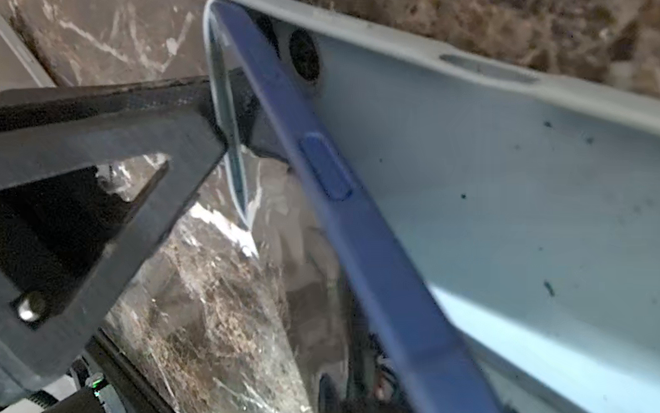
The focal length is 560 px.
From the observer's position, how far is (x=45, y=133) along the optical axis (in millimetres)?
156

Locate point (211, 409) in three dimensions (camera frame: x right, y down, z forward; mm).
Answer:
(-59, 98, 331)

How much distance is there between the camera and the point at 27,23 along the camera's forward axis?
0.350 m

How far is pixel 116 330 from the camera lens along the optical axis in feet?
1.436

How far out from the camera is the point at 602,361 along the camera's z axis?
0.107 meters

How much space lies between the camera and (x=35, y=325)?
0.171m

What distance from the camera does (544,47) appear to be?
96 millimetres

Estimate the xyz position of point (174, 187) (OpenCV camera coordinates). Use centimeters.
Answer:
(-4.2, -0.6, 16.7)

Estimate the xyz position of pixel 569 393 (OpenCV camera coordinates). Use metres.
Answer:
(0.050, 0.036, 0.116)

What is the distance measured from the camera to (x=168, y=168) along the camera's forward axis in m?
0.165

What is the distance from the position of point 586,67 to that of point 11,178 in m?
0.139

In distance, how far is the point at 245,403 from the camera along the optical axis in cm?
28.5

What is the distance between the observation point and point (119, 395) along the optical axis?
1.440 ft
